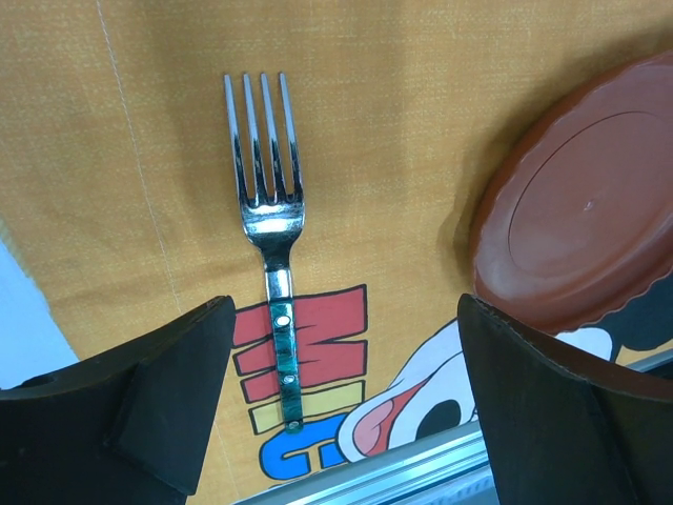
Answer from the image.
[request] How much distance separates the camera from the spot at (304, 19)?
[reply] 0.135m.
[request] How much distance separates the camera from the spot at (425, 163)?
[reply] 0.183m.
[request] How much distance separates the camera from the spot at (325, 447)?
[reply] 0.290m.
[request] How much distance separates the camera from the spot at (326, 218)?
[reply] 0.182m.
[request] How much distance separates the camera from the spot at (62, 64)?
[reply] 0.119m.
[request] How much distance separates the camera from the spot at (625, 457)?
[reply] 0.060m.
